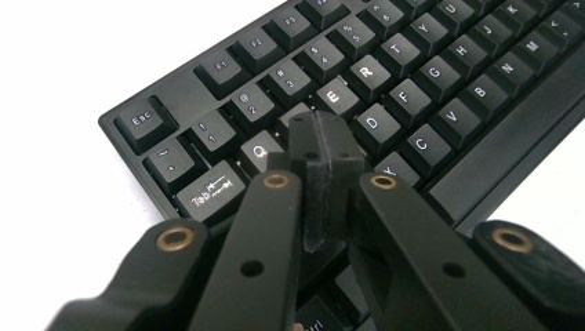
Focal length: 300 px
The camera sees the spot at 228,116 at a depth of 0.118 meters.
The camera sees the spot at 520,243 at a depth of 0.061 meters.
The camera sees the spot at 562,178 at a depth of 0.134 meters.
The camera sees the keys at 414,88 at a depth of 0.123 meters.
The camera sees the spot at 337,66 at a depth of 0.126 meters.
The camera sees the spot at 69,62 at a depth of 0.145 meters.
